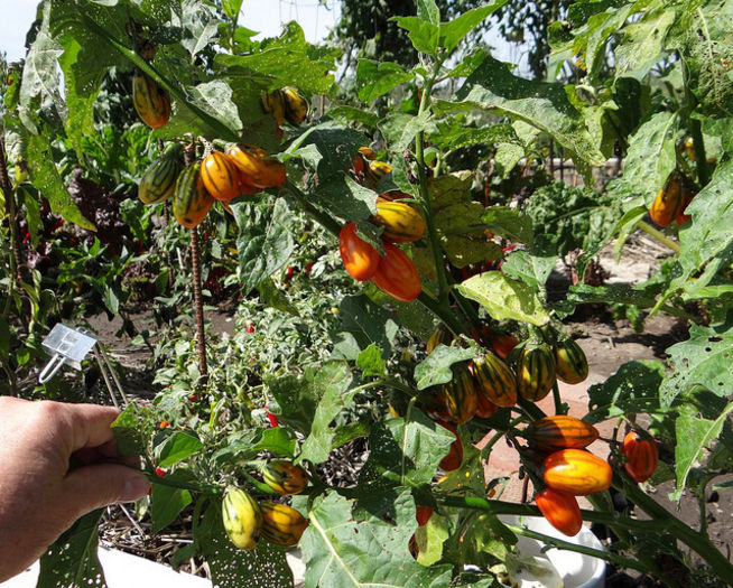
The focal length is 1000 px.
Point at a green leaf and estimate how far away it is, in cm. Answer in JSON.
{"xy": [528, 108], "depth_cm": 95.1}
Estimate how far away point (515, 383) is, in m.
1.025
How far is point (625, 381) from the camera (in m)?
1.179
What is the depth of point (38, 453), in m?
0.967
